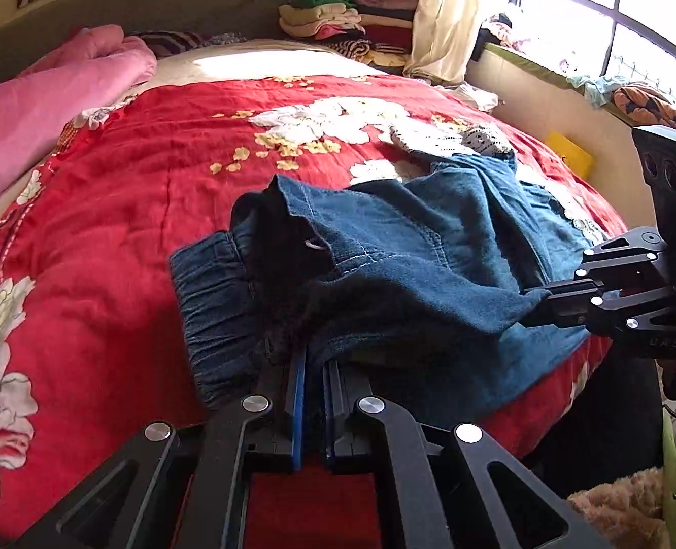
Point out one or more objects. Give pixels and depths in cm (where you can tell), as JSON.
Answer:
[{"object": "gathered elastic waistband", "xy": [210, 310], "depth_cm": 15.1}, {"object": "window", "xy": [615, 11]}, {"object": "red floral quilt", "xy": [149, 189], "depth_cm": 26.3}]

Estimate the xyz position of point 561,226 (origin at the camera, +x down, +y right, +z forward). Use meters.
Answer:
(-0.057, 0.275, 0.308)

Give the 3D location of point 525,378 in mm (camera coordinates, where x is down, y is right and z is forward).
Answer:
(71, 129, 177)

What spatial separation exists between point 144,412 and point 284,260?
0.11 metres

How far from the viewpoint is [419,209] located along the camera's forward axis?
0.21m

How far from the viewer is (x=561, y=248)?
0.28 m

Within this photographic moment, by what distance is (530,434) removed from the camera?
184 mm

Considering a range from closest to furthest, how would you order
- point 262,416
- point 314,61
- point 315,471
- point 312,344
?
1. point 262,416
2. point 312,344
3. point 315,471
4. point 314,61

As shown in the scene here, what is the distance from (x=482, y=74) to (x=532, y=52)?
42.4cm

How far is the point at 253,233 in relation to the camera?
16.1cm

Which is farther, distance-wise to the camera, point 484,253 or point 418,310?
point 484,253

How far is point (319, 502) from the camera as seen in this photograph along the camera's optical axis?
0.13 m

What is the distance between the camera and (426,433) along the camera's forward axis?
0.07 m

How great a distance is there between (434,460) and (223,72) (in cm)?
97.3

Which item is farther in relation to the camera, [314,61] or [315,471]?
[314,61]

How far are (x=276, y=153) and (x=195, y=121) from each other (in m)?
0.16

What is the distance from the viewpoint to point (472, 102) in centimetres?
134.6

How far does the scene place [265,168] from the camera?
30.7 cm
